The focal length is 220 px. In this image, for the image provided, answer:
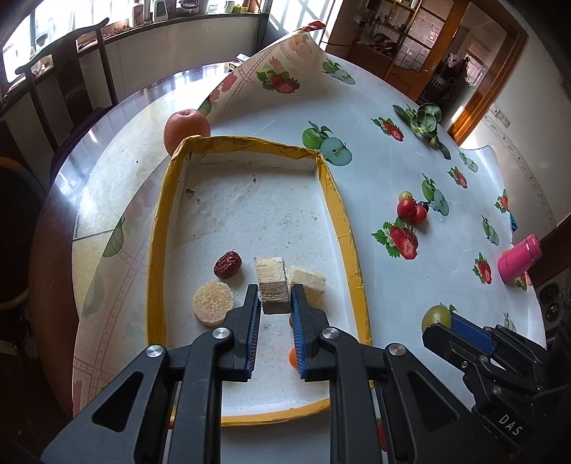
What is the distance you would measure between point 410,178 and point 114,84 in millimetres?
1204

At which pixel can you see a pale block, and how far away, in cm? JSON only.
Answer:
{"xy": [272, 285], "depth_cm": 10.8}

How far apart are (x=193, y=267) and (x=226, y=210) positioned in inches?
3.06

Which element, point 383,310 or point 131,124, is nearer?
point 383,310

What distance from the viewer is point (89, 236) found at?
232 millimetres

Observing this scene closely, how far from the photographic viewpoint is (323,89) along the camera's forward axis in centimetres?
38.6

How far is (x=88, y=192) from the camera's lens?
0.858ft

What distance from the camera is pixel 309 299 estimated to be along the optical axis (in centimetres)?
19.9

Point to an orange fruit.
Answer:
[293, 357]

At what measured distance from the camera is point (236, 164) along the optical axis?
284mm

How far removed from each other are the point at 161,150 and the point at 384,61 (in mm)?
2161

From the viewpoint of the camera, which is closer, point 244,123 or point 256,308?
point 256,308

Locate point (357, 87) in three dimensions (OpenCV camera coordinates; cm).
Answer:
(19.8, -35.2, 41.7)

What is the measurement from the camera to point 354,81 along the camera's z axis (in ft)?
1.390

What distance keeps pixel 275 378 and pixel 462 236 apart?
0.438 metres

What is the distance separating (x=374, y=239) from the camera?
11.05 inches

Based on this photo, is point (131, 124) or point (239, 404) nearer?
point (239, 404)

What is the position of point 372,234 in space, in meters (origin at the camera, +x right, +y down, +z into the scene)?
(0.134, 0.000, 0.284)

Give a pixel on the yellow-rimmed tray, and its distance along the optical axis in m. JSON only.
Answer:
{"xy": [343, 228], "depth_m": 0.235}

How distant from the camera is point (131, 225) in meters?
0.206
